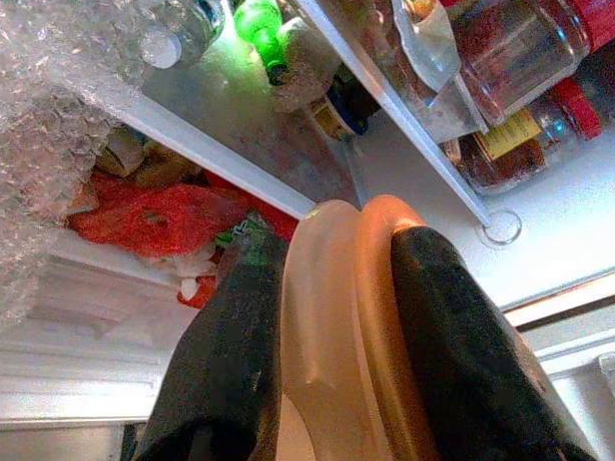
What's the depth to the surface at x=125, y=366?

around 71.6 cm

What's the depth to the surface at x=279, y=401?

around 6.1 cm

What's the depth to the surface at x=399, y=261?

around 8.2 cm

What's the depth to the surface at x=367, y=321?

around 7.3 cm

